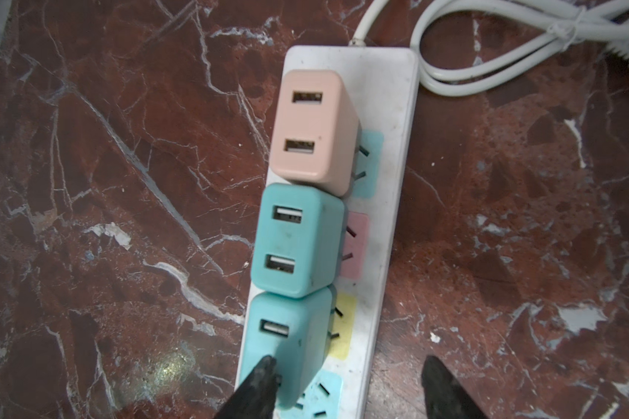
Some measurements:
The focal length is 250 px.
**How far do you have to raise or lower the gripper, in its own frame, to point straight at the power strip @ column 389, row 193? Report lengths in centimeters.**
4.1 centimeters up

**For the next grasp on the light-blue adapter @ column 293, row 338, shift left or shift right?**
Left

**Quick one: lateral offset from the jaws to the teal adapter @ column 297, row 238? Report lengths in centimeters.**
1.8 centimeters left

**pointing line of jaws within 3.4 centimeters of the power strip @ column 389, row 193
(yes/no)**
No

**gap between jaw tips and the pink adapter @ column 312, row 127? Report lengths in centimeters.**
8.6 centimeters

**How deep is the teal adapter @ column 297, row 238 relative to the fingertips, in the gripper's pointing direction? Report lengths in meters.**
0.022 meters

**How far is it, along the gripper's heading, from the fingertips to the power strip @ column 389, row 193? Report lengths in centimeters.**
6.5 centimeters

